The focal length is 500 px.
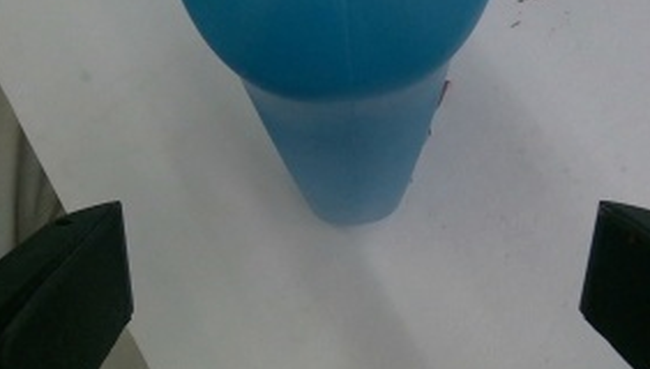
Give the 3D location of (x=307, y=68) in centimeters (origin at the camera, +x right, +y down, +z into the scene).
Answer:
(-0.3, -1.7, 7.2)

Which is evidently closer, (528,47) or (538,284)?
(538,284)

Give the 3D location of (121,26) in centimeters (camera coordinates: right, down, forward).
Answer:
(-10.3, -8.0, 25.1)

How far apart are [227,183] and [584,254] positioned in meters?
0.159

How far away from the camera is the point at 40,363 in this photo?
0.065 meters

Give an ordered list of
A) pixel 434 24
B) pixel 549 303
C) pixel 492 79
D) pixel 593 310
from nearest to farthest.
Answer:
1. pixel 434 24
2. pixel 593 310
3. pixel 549 303
4. pixel 492 79

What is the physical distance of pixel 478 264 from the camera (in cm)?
21.7

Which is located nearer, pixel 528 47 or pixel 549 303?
pixel 549 303

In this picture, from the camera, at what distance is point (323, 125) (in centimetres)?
8.7

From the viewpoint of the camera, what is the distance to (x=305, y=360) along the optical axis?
21.4cm

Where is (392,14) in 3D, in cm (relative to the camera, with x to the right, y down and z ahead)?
(0.9, -2.3, 6.8)

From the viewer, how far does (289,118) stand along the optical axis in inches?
3.47

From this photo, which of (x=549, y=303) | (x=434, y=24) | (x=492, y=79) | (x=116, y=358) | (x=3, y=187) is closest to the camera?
(x=434, y=24)

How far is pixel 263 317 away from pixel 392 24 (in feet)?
0.571

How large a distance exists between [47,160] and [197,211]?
0.082 metres

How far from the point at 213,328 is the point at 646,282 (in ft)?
0.582

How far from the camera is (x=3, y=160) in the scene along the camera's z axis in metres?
0.399

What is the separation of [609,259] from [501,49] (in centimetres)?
16.6

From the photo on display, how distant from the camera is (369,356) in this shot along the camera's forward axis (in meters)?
0.213

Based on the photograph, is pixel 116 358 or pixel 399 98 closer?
pixel 399 98

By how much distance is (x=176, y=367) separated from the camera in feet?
0.713

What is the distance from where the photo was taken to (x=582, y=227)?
0.217m

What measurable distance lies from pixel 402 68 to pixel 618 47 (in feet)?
0.673
